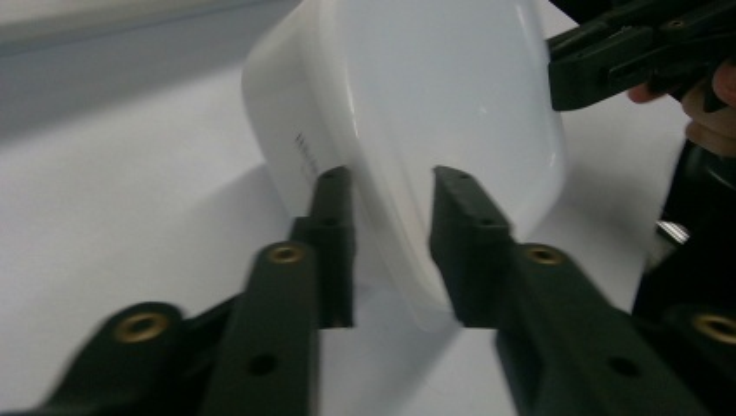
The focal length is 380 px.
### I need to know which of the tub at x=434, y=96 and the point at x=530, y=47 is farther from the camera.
the point at x=530, y=47

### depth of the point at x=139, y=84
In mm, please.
approximately 181 mm

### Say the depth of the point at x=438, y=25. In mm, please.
approximately 139 mm

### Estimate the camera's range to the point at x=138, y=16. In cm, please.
approximately 19.0 cm

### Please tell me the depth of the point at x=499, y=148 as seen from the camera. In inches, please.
approximately 6.3 in

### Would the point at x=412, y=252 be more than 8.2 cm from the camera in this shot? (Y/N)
Y

